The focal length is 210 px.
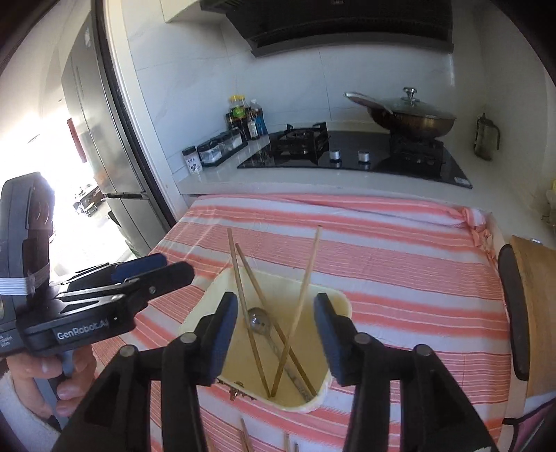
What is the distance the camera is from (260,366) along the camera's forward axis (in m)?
0.27

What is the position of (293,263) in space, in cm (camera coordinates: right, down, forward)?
(3.8, 4.4, 40.8)

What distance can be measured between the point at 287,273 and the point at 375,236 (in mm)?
200

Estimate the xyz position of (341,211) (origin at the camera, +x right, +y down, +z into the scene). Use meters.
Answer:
(0.155, -0.066, 0.475)

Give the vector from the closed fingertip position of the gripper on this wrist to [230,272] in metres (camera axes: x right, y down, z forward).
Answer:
(-0.055, 0.003, 0.132)

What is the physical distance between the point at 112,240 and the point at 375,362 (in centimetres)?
376.0

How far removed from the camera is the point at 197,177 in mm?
745

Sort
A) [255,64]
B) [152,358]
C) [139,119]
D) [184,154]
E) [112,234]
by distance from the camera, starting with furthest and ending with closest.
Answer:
[112,234]
[255,64]
[184,154]
[139,119]
[152,358]

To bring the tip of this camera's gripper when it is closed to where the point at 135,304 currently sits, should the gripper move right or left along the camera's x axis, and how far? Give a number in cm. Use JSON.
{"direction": "left", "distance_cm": 8.1}

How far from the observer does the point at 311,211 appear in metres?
0.50

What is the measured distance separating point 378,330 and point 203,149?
81.5 centimetres

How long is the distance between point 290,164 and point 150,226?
0.83m

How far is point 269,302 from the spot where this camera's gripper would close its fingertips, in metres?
0.14

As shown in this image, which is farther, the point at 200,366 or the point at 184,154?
the point at 184,154

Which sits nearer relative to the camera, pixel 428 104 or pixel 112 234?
pixel 428 104

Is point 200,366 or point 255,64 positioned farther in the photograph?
point 255,64

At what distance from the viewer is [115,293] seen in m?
0.10

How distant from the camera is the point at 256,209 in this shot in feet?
1.87

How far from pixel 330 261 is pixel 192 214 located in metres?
0.47

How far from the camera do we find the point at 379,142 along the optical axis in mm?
674

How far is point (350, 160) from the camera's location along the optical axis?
57.2 centimetres

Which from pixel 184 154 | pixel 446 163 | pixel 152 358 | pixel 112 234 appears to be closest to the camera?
pixel 152 358

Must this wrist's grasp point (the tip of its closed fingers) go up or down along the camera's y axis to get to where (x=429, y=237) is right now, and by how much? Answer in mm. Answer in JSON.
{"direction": "up", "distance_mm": 43}

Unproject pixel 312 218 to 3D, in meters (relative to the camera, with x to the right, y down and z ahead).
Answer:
(0.089, -0.051, 0.490)

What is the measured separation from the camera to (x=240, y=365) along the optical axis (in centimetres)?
27.6

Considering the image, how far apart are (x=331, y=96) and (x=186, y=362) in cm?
106.3

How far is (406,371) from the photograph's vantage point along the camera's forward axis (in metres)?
0.07
